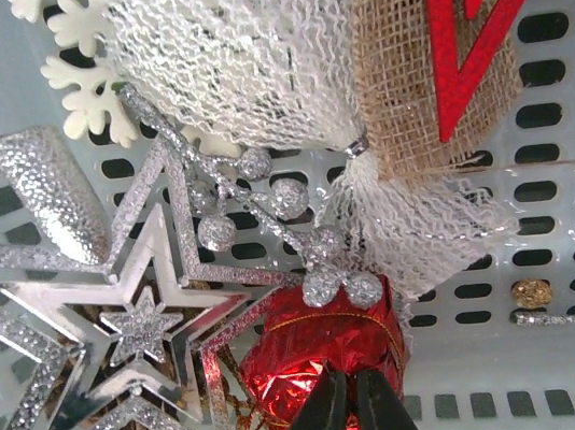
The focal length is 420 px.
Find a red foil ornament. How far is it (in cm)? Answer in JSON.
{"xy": [312, 347], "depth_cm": 9.9}
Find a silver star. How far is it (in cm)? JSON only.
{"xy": [140, 310], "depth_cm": 10.4}
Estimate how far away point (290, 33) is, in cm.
8.6
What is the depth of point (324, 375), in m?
0.089
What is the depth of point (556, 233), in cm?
11.7
